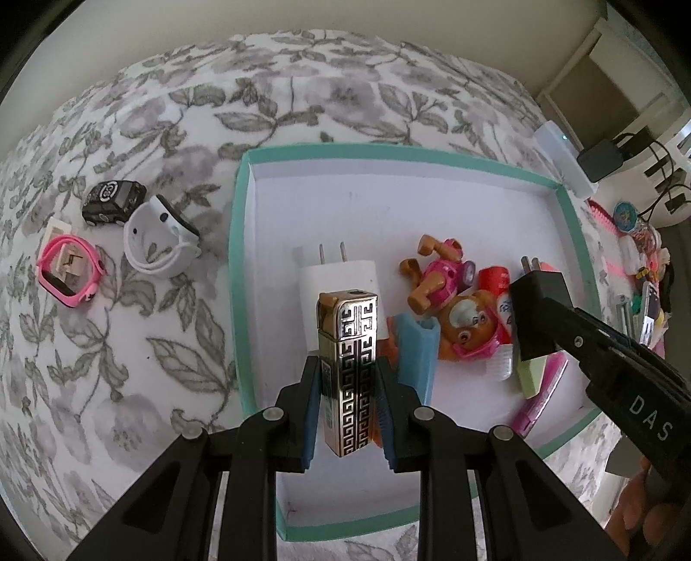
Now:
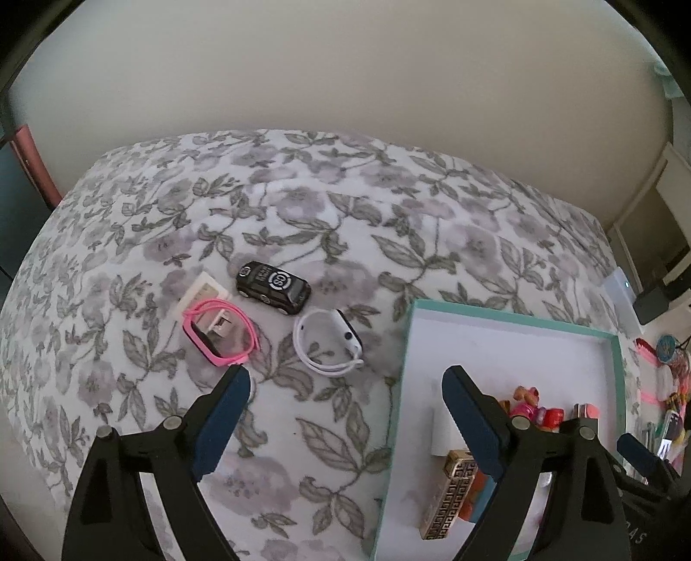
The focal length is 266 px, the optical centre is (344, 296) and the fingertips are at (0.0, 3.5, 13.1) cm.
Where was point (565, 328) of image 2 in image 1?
[484, 166]
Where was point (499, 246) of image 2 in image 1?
[377, 91]
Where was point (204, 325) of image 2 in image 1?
[54, 269]
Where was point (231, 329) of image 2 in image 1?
[84, 264]
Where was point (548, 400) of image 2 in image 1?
[482, 259]
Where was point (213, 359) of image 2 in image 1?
[66, 301]
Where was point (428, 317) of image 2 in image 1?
[275, 173]
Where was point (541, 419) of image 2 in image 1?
[470, 278]
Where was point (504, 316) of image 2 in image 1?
[380, 151]
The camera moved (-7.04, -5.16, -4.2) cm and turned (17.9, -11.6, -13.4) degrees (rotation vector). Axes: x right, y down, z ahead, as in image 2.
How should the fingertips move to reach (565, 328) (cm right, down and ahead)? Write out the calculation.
Match in image 1: (484, 166)
Lens distortion: too large to triangulate
Depth by eye ≈ 20.6 cm
Right of the camera ≈ 23.2 cm
Down from the camera ≈ 3.3 cm
Offset = (right, down, depth) - fingertips = (23.2, 3.3, 20.6) - (0.0, 3.5, 13.1) = (23.2, -0.2, 7.5) cm
Would the fingertips close on that exact spot? no
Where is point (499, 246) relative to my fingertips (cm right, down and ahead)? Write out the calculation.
Match in image 1: (377, 91)
Lens distortion: too large to triangulate
Depth by eye ≈ 26.9 cm
Right of the camera ≈ 18.1 cm
Down from the camera ≈ -5.8 cm
Offset = (right, down, depth) - fingertips = (18.1, -5.8, 26.9) - (0.0, 3.5, 13.1) = (18.1, -9.3, 13.8) cm
Would the fingertips close on that exact spot? no
